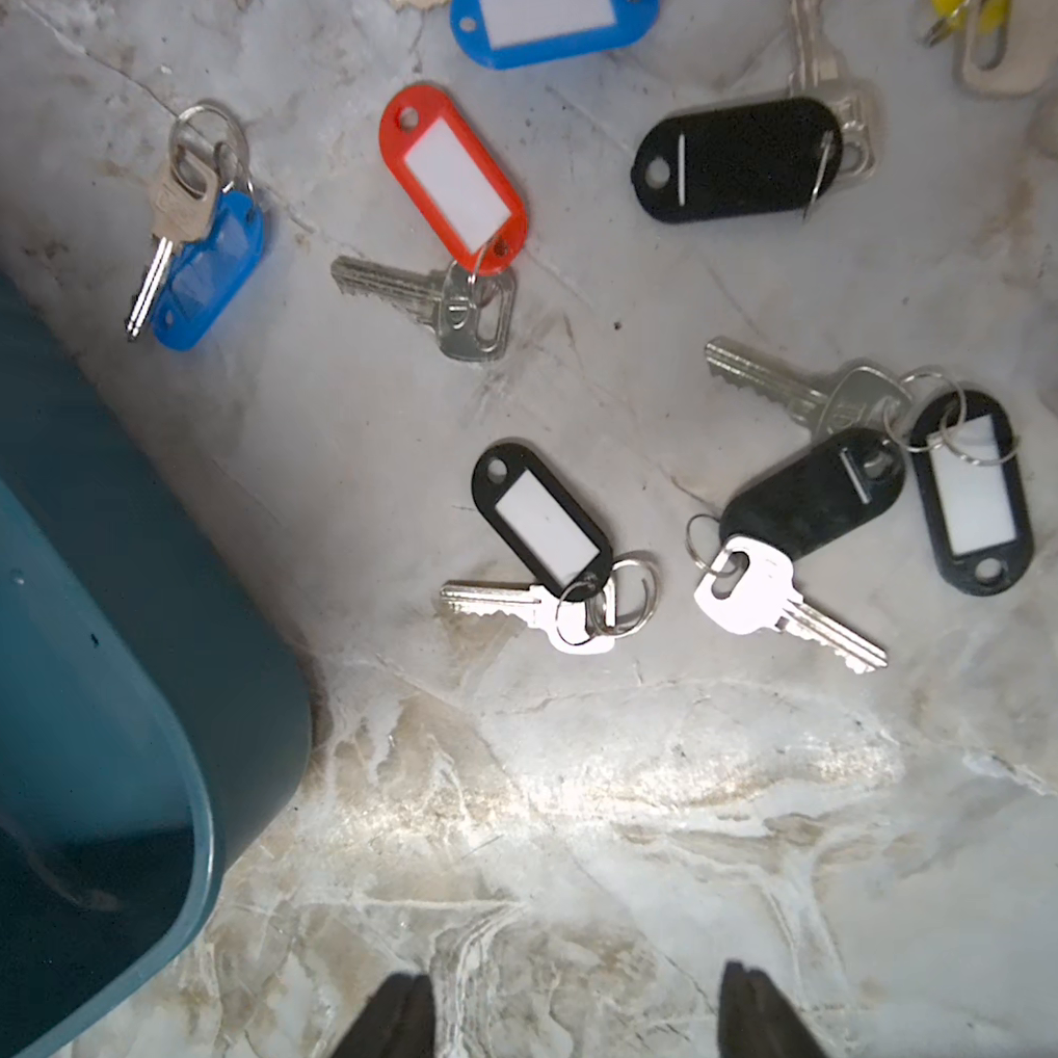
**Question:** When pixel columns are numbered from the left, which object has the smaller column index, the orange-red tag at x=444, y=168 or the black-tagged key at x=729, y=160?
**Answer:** the orange-red tag

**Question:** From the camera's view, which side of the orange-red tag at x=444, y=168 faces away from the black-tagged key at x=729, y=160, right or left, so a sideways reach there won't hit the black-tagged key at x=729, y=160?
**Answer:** left

